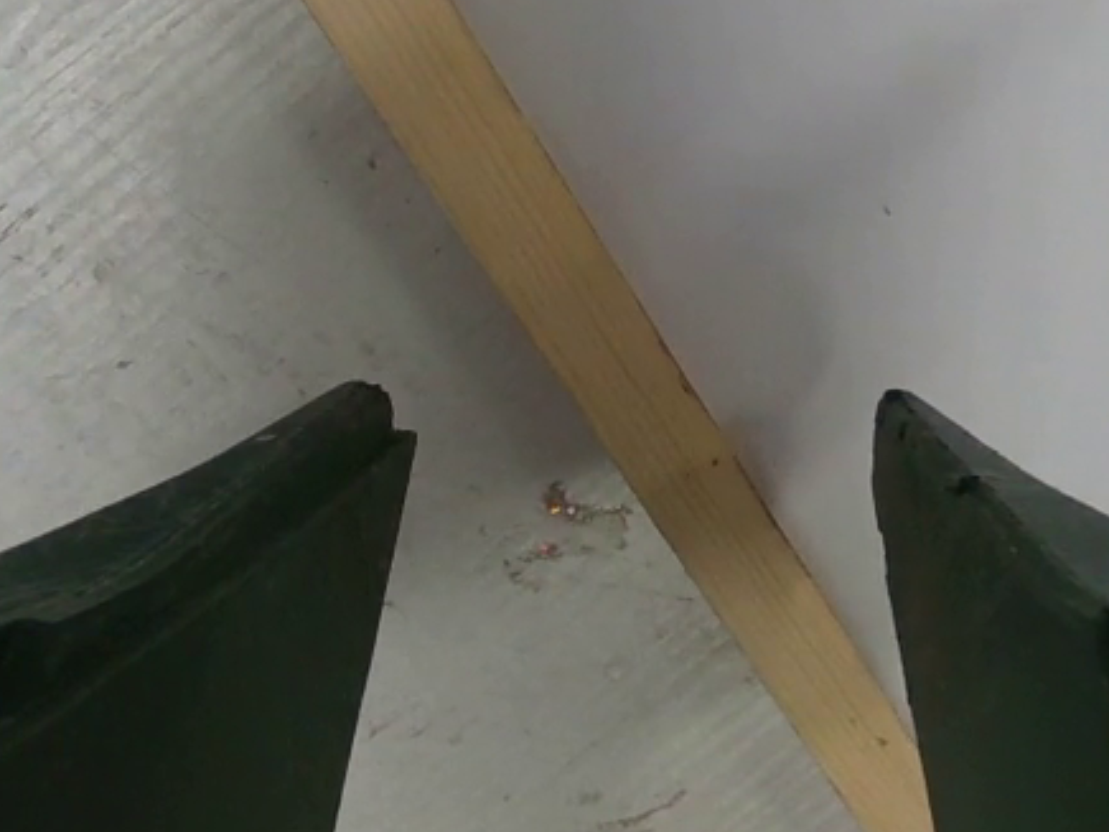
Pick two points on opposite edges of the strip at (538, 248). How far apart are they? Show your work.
Physical span ≈ 1.5 cm
Edges: (493, 279), (586, 217)
Span in pixels = √((586 - 493)² + (279 - 217)²) = 112 px
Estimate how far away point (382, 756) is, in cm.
17.6
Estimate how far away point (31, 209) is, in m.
0.14
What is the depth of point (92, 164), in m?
0.14
